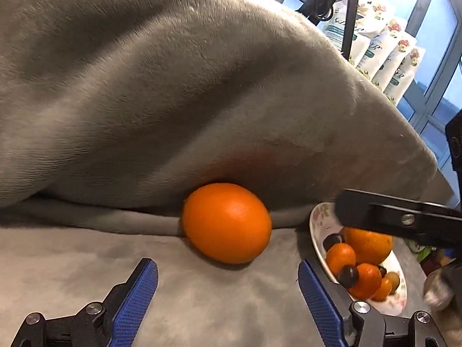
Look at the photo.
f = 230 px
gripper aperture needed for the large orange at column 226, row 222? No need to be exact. Best guess: 0.07 meters.
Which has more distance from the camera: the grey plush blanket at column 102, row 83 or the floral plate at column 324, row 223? That would be the floral plate.
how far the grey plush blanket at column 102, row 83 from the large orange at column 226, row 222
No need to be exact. Approximately 0.12 meters.
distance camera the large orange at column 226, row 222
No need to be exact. 0.17 meters from the camera.
